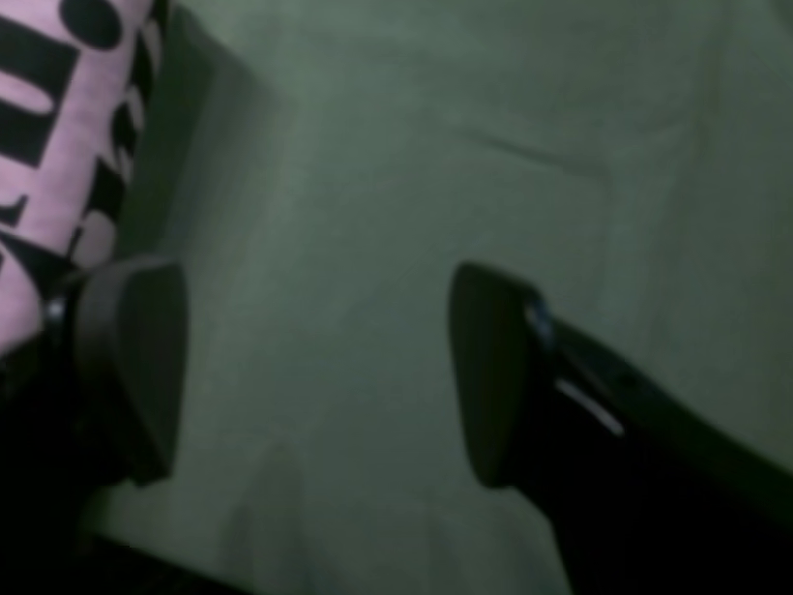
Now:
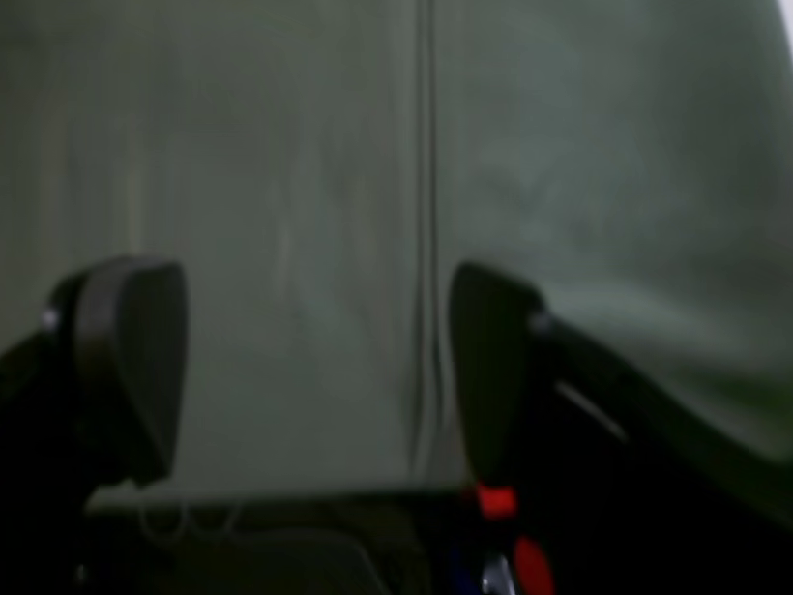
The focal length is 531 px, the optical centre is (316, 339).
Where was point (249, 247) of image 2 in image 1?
hidden
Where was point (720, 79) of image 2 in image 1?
out of view
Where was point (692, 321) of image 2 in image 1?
out of view
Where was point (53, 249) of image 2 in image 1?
hidden
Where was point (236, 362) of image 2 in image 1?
out of view
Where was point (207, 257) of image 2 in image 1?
hidden
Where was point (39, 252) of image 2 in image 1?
hidden
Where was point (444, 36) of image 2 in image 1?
out of view
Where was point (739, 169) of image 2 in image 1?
out of view
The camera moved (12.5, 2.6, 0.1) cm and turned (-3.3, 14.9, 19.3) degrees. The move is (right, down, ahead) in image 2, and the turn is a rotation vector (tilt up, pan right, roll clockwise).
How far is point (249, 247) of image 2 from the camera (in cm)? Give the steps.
In image 1: hidden, so can't triangulate
Depth by eye: about 20.2 cm
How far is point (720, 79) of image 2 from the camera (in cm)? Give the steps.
In image 1: out of view, so can't triangulate
Depth by eye: about 24.6 cm
